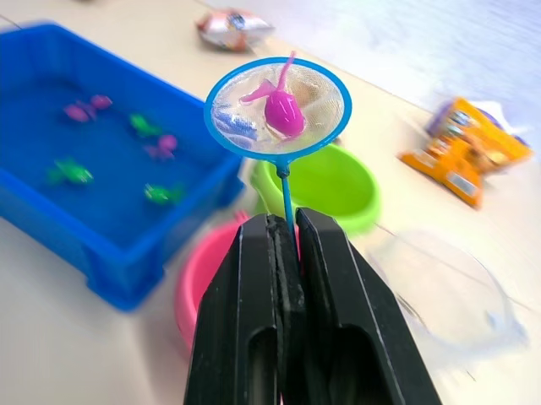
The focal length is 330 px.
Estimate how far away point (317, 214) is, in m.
0.084
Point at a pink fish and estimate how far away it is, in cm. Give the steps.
Position in the image: (79, 111)
Opposite edges: (68, 115), (111, 102)
Span in the image = √((111 − 68)² + (115 − 102)²) = 45 px
Actual span ≈ 5.0 cm
Depth = focal length × actual span / span in the image = 330 × 5.0 / 45 = 36.7 cm
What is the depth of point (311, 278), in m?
0.067
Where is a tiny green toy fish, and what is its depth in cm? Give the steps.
Position in the image: (145, 130)
Opposite edges: (129, 118), (154, 135)
Span in the image = √((154 − 129)² + (135 − 118)²) = 30 px
Actual span ≈ 3.5 cm
Depth = focal length × actual span / span in the image = 330 × 3.5 / 30 = 38.5 cm
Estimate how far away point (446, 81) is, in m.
0.693
